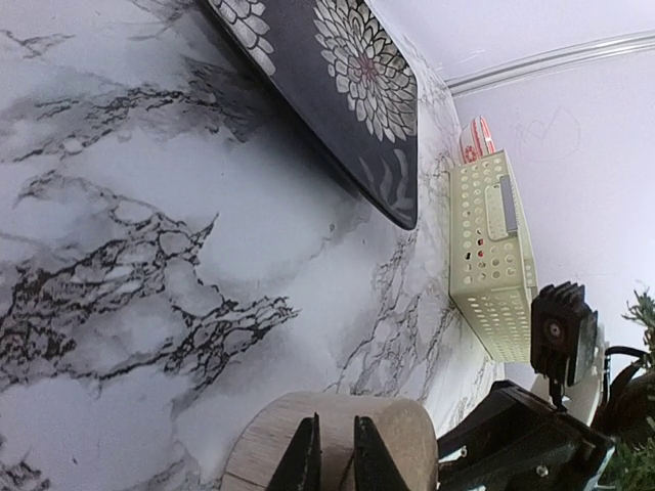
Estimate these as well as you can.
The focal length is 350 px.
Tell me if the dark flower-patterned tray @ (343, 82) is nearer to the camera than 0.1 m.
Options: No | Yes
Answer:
No
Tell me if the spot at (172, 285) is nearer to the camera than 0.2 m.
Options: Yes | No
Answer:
Yes
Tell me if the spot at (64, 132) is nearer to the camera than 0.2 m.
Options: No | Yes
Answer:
Yes
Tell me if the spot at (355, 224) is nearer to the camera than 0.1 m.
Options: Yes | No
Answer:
No
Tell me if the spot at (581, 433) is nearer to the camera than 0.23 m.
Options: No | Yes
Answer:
Yes
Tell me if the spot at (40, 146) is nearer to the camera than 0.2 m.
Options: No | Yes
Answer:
Yes
